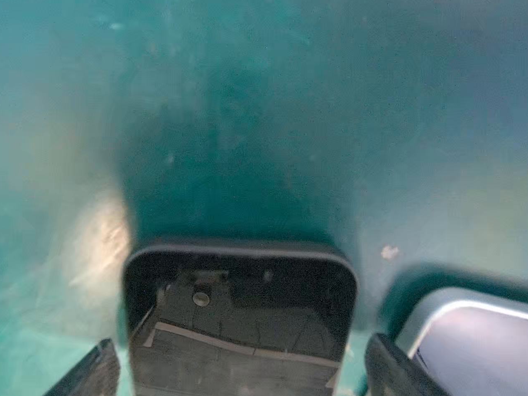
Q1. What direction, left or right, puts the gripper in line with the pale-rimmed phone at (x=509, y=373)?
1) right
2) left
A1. 1)

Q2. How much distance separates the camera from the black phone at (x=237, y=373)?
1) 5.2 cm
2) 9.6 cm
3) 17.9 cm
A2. 2)

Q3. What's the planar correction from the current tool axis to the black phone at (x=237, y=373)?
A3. Right by 0.1 cm, then down by 0.8 cm.

